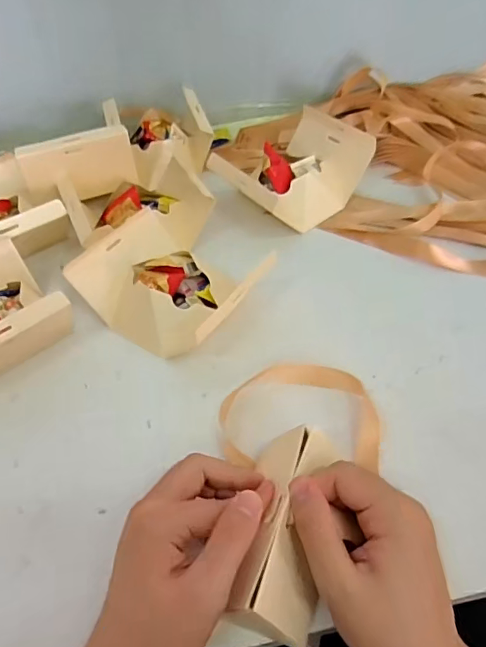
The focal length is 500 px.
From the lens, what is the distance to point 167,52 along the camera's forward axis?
702 mm

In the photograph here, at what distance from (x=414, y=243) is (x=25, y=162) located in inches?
17.72

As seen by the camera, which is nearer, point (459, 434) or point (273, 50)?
point (459, 434)

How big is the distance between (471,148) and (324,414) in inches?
16.95

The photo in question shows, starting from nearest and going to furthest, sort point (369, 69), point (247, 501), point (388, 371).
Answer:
point (247, 501) → point (388, 371) → point (369, 69)

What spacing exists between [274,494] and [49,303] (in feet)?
0.848

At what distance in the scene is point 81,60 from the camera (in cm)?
70.6

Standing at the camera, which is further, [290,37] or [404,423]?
[290,37]

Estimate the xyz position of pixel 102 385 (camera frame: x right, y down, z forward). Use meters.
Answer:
(-0.132, 0.059, 0.468)

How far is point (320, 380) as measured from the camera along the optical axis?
44.4 cm

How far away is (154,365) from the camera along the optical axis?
0.479 m

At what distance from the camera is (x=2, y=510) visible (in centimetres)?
39.5

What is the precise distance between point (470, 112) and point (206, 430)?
2.023ft

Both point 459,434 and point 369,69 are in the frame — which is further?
point 369,69

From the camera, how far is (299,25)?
72.0 cm

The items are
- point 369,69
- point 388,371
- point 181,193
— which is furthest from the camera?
point 369,69

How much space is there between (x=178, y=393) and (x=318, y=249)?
0.249m

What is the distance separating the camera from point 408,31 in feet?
4.714

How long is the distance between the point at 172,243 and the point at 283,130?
256 mm

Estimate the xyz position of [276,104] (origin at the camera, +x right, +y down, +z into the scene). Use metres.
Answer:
(0.051, -0.339, 0.770)

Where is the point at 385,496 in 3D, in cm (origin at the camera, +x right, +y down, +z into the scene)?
(8.9, 10.8, 31.1)

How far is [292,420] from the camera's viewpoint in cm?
43.2

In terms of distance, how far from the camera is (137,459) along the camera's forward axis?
41.9 cm
